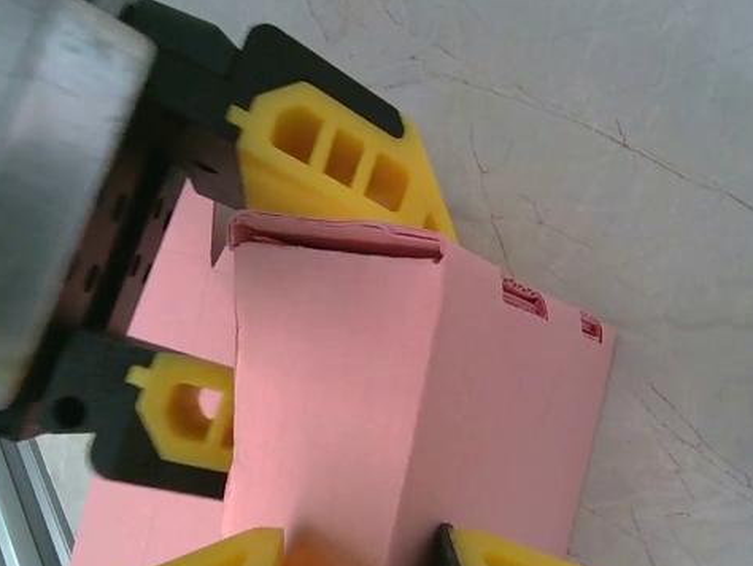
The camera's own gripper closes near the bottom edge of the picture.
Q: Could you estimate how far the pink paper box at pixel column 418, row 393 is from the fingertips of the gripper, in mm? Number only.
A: 28
